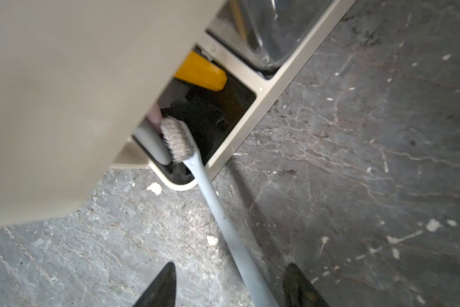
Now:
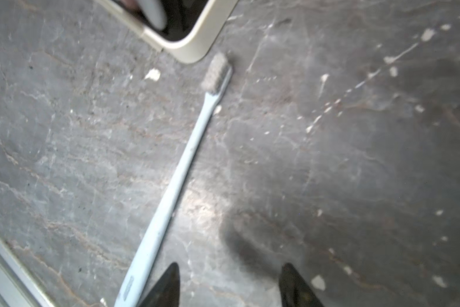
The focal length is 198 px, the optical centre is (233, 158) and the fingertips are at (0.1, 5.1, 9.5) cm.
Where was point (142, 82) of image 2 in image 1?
[144, 193]
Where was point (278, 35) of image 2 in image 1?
[281, 183]
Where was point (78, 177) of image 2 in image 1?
[71, 270]
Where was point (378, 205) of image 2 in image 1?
out of view
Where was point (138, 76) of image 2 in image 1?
[140, 185]
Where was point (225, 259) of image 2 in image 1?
out of view
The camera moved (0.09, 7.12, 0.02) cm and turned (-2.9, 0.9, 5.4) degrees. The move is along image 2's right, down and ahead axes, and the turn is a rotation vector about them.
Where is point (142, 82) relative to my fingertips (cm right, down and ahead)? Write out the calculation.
In image 1: (144, 193)
Lens distortion: small
With the camera's turn undone = (144, 193) rotated by (2.9, -0.9, -5.4) degrees = (144, 191)
Shift in y = 191 - 82 = 109 px
Pixels from centre = 191 - 158 = 33 px
Depth = (focal length * move down - pixels from centre * move ahead) / shift = (198 * 7.12 - 33 * 0.02) / 109 = (1409.76 - 0.66) / 109 = 1409.1 / 109 = 12.9 cm
Right of the camera: about -5.9 cm
Down from the camera: about -4.6 cm
From the fingertips = (right, down, depth) - fingertips = (-5.9, -4.6, 12.9) - (0.1, 5.1, 9.5) = (-6.0, -9.7, 3.4) cm
Would the fingertips close on that exact spot? no
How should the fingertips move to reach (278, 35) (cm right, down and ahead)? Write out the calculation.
In image 1: (281, 183)
Lens distortion: small
With the camera's turn undone = (281, 183) rotated by (2.9, -0.9, -5.4) degrees = (279, 168)
Shift in y = 168 - 35 = 133 px
Pixels from centre = 168 - 158 = 10 px
Depth = (focal length * move down - pixels from centre * move ahead) / shift = (198 * 7.12 - 10 * 0.02) / 133 = (1409.76 - 0.2) / 133 = 1409.56 / 133 = 10.6 cm
Right of the camera: about 2.4 cm
Down from the camera: about -6.2 cm
From the fingertips = (right, down, depth) - fingertips = (2.4, -6.2, 10.6) - (0.1, 5.1, 9.5) = (2.3, -11.3, 1.1) cm
Would the fingertips close on that exact spot? no
